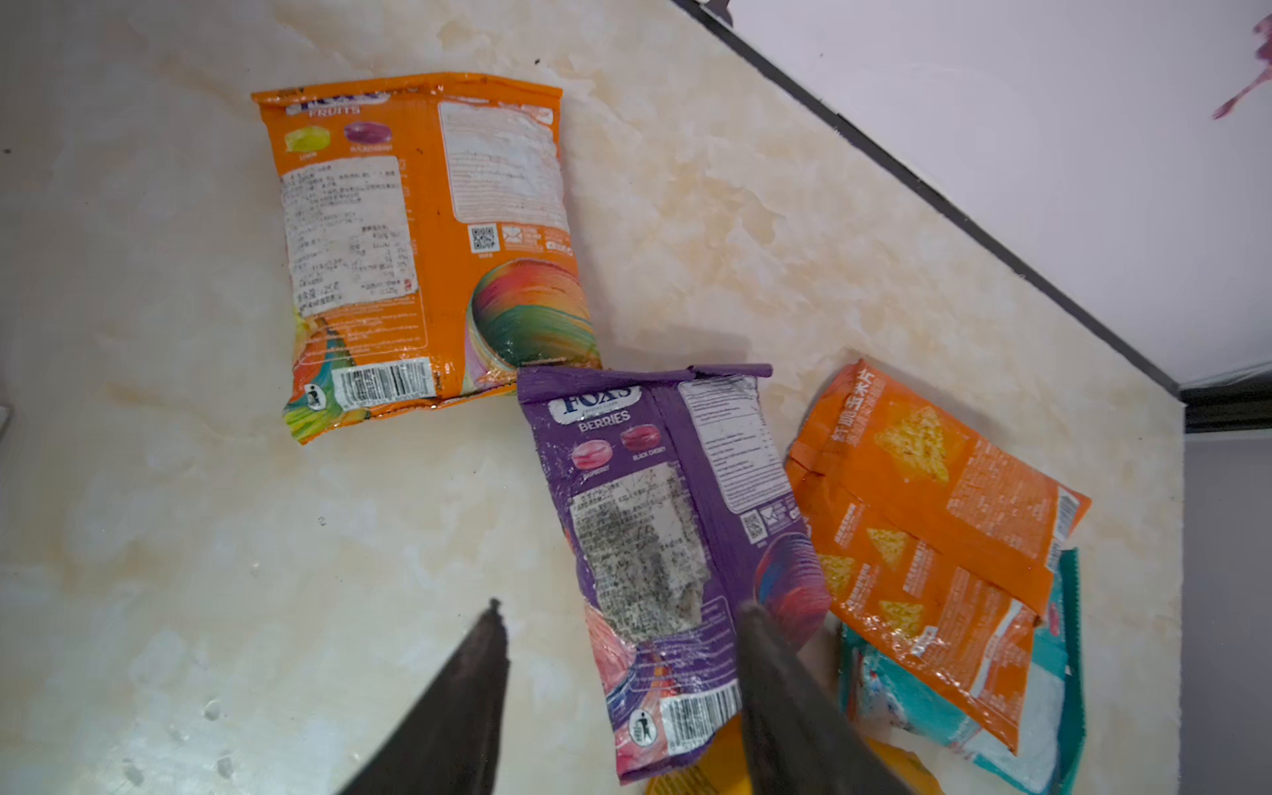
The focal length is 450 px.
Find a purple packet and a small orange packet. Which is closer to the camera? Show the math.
Purple packet: at (686, 528), depth ≈ 18.3 cm
Small orange packet: at (885, 465), depth ≈ 24.4 cm
Comparison: 18.3 < 24.4
Answer: purple packet
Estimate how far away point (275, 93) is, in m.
0.19
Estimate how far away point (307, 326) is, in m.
0.17
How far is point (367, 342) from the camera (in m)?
0.17
